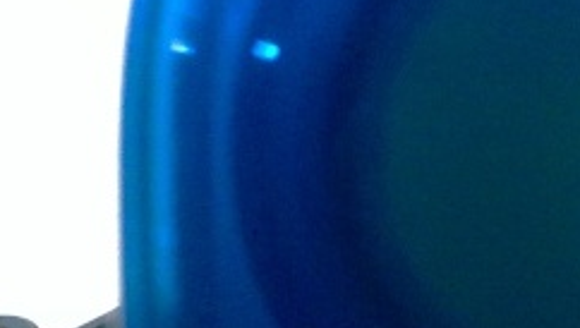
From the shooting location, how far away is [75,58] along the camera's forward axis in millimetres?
248

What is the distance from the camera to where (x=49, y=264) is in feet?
0.782

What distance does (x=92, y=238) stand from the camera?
9.25 inches

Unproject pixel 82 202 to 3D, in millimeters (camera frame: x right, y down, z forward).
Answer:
(-87, 16, 238)

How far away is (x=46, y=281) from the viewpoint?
0.780 ft

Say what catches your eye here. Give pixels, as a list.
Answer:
- bottle (504, 168)

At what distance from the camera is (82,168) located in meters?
0.240

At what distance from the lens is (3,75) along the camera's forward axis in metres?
0.255

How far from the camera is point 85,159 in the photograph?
24.0 cm

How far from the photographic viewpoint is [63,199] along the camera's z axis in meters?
0.241

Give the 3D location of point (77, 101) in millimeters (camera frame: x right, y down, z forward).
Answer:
(-93, -28, 245)
